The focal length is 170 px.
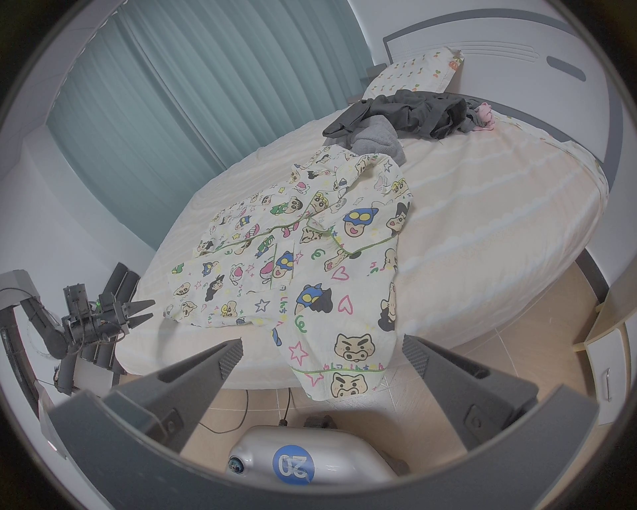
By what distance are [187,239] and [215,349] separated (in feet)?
2.491

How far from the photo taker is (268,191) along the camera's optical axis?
490mm

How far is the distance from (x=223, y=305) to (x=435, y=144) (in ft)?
1.982

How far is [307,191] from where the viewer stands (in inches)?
15.89

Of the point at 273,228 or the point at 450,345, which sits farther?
the point at 273,228

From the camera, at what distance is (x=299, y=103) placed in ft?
3.900

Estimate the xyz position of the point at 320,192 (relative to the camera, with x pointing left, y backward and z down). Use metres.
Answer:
(-0.006, -0.355, -0.135)

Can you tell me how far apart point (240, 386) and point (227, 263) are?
26.4 centimetres

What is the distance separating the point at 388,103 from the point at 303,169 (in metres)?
0.297

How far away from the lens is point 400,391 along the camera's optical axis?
40.6cm

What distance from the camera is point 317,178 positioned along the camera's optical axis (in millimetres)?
419

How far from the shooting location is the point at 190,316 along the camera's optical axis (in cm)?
31.1

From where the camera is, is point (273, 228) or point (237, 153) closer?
point (273, 228)

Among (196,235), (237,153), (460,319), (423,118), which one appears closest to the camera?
(460,319)

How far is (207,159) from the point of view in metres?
1.340

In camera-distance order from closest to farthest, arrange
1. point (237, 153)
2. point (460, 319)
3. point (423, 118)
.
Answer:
point (460, 319) < point (423, 118) < point (237, 153)

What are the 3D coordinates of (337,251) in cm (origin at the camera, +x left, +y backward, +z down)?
(-3.0, -26.0, -0.7)

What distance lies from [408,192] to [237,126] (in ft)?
5.485

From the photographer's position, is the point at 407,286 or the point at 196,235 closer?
the point at 407,286

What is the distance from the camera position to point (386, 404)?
400 mm

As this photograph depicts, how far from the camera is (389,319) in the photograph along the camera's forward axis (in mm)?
178

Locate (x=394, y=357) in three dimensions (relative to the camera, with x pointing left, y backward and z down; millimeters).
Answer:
(-95, -184, 127)

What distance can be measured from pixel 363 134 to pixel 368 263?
0.338 metres
